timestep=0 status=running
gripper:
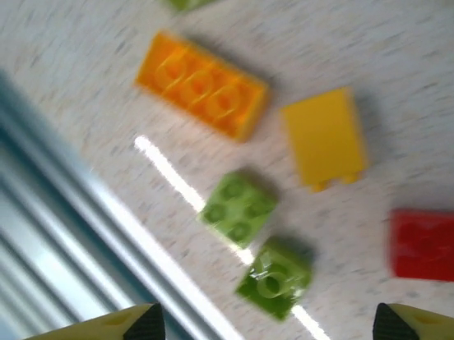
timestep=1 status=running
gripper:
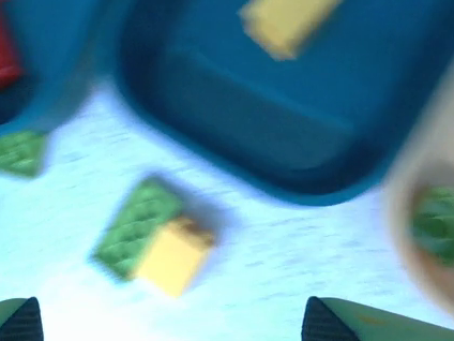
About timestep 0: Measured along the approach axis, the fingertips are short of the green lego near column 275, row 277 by 6.6 centimeters.
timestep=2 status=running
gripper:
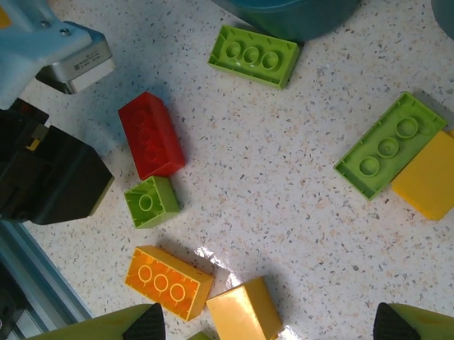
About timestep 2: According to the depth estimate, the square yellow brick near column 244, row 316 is 20.5 centimeters from the camera.
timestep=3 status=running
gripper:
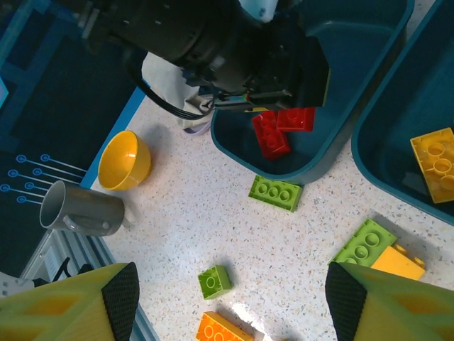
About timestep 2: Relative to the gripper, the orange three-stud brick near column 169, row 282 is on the left.
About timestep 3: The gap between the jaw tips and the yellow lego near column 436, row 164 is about 24.2 centimeters.
